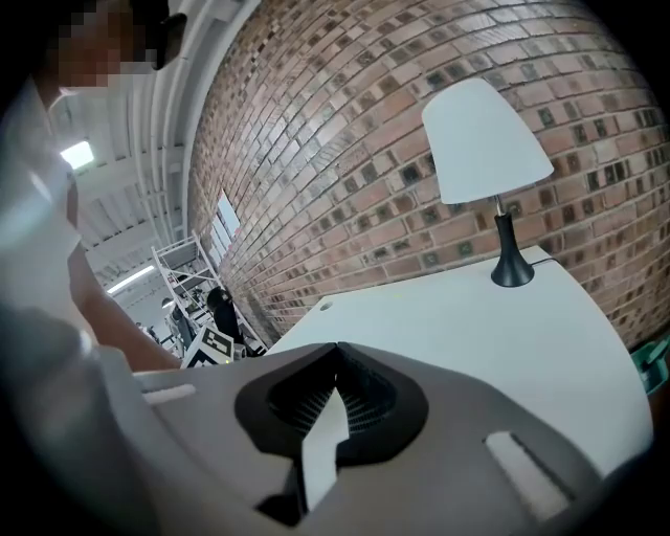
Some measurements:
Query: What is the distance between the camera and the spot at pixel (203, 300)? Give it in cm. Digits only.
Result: 177.4
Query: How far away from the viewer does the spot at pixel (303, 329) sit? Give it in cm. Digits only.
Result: 54.3
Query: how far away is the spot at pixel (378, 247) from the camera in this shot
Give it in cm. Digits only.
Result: 49.9
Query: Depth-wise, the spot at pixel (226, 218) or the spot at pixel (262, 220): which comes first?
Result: spot at pixel (262, 220)
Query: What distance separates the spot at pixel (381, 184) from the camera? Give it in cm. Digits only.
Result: 40.5
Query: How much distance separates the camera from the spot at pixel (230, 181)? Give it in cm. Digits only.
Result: 79.3
